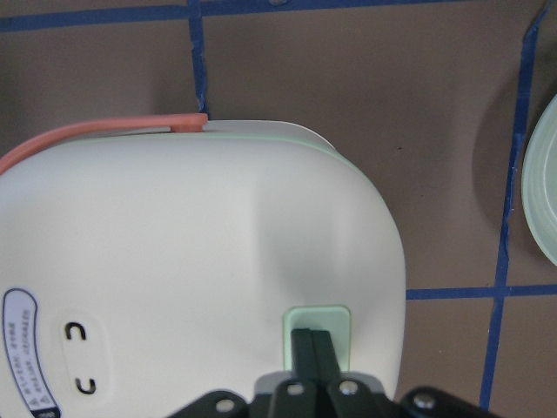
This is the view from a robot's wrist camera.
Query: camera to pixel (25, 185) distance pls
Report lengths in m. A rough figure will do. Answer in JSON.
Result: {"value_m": 0.15}
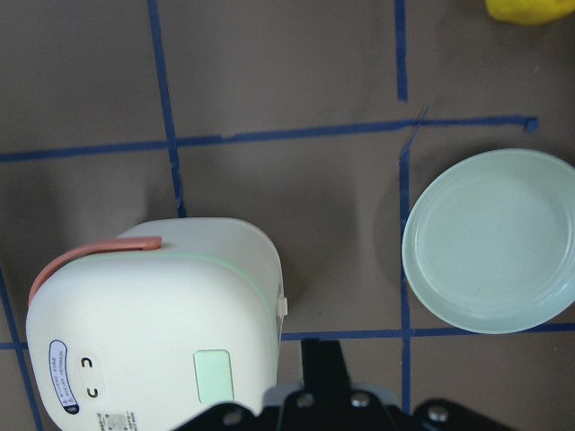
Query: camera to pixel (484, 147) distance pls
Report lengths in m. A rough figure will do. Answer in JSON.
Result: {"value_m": 0.42}
